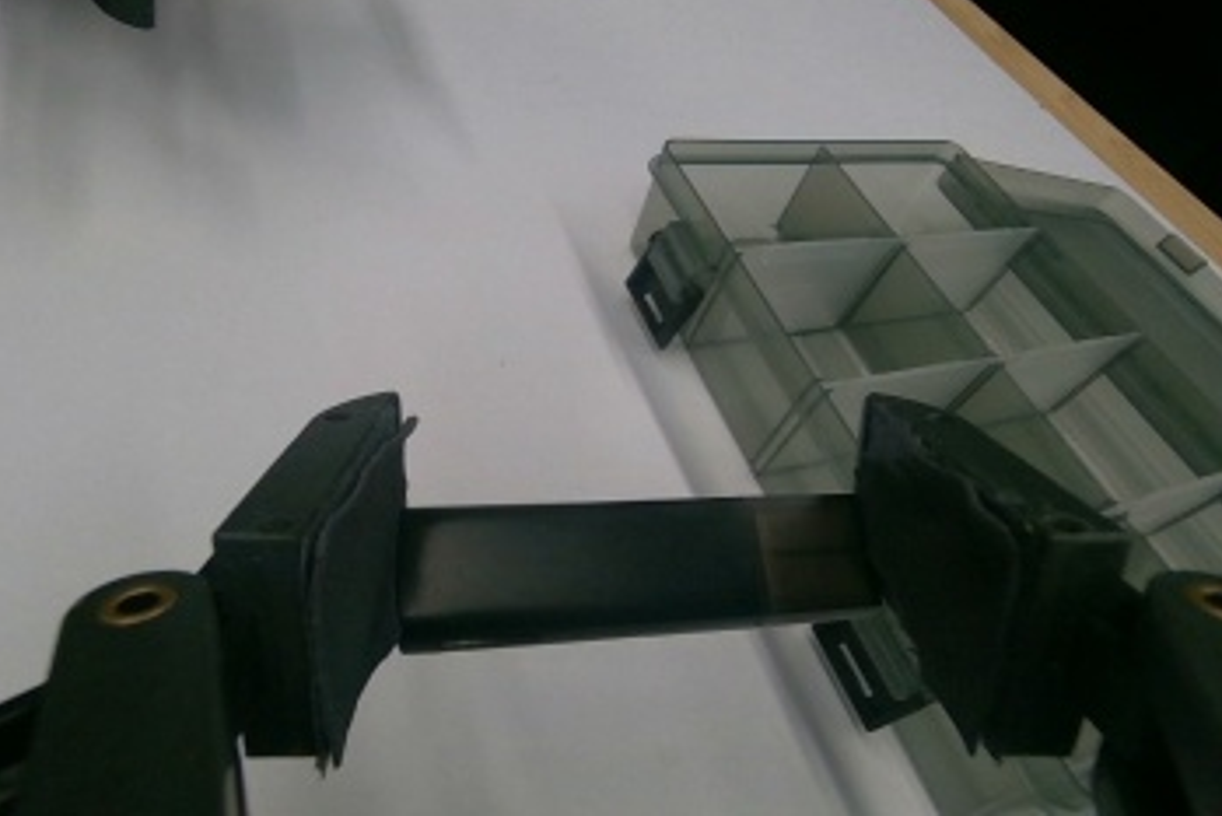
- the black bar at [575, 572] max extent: 5.2 centimetres
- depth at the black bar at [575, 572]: 8.3 centimetres
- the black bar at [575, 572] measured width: 1.4 centimetres
